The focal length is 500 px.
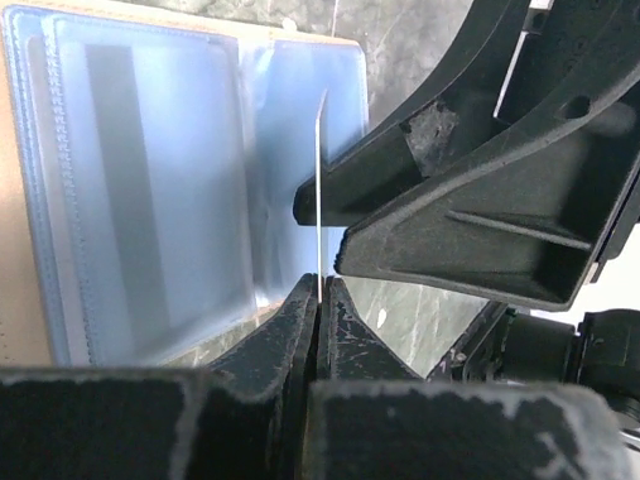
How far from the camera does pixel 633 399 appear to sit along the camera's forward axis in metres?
0.349

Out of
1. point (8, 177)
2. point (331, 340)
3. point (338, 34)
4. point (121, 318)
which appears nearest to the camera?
point (331, 340)

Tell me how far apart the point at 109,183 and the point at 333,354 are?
0.083m

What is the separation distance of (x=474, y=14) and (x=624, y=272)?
1.885 ft

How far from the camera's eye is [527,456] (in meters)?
0.031

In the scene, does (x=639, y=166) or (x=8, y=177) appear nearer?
(x=8, y=177)

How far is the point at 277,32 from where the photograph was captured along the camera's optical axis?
7.16 inches

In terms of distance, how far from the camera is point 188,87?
0.152m

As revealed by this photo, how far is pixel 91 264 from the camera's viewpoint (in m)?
0.132

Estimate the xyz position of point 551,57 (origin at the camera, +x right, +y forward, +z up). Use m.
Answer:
(0.084, 0.173, 0.066)

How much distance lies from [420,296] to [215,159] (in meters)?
0.193

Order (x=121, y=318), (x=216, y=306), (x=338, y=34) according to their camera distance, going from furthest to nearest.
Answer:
(x=338, y=34) > (x=216, y=306) > (x=121, y=318)

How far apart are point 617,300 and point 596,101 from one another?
619 mm

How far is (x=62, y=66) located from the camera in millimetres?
122

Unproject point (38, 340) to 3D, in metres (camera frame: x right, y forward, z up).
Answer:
(-0.071, 0.128, -0.025)

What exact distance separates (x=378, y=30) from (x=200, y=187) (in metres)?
0.133

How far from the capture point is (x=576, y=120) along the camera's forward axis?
0.136m

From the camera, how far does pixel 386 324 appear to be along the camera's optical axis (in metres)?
0.282

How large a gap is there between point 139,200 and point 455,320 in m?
0.288

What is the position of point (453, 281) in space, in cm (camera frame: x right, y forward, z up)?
(4.3, 15.6, -1.3)

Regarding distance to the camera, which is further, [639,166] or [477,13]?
[477,13]

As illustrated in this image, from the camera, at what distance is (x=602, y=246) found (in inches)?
6.46

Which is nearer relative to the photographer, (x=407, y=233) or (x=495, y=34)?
(x=407, y=233)
